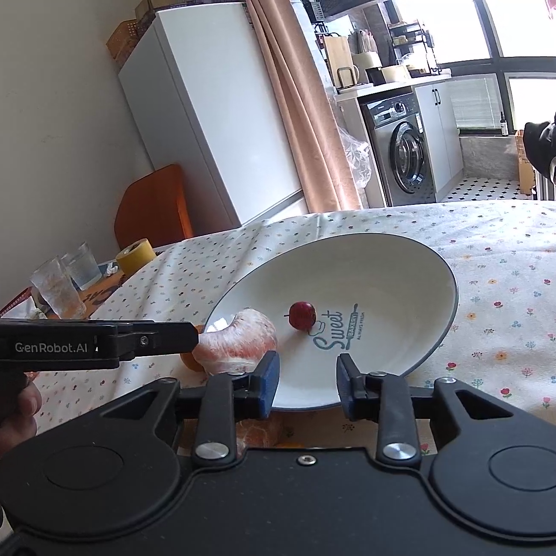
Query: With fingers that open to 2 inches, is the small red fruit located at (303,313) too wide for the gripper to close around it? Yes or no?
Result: no
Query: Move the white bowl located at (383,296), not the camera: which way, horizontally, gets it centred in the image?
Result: left
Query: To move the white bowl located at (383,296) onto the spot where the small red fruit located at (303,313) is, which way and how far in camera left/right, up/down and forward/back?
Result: left 3 inches, down 1 inch, back 0 inches
